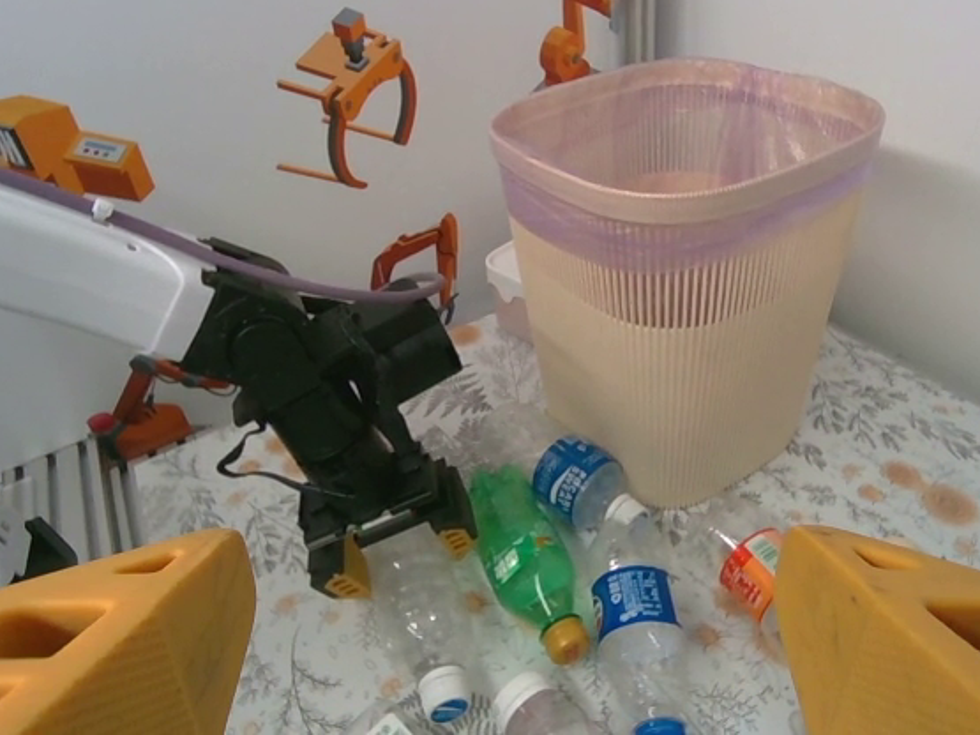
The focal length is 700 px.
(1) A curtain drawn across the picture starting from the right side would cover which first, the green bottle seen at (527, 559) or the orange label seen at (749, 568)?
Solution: the orange label
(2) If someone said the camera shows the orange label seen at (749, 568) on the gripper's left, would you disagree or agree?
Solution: disagree
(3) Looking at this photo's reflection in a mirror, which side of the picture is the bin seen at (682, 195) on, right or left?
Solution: left
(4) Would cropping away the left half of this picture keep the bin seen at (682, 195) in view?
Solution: yes
